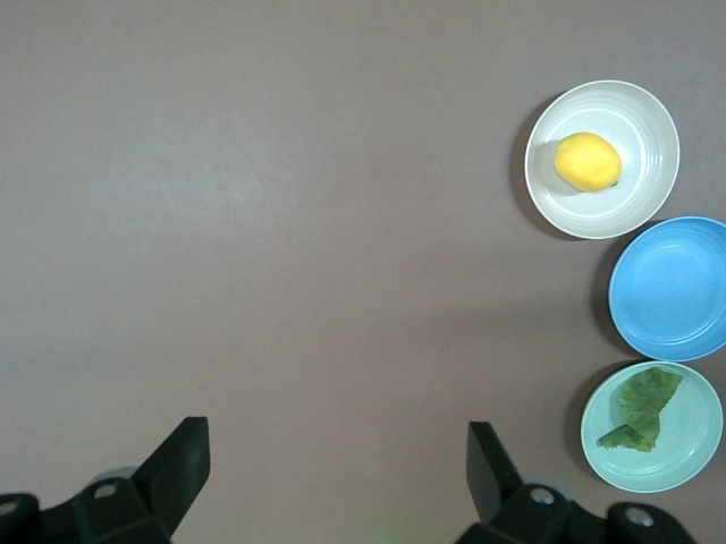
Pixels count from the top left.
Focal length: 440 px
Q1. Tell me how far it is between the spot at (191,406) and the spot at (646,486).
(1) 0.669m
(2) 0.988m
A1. (1)

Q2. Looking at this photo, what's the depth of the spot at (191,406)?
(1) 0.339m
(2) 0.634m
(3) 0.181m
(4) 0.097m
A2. (2)

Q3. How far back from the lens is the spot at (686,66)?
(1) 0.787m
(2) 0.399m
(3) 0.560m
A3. (3)

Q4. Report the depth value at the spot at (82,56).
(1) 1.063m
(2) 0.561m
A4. (2)

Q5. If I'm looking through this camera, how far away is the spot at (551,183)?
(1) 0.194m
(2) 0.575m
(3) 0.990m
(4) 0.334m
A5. (2)

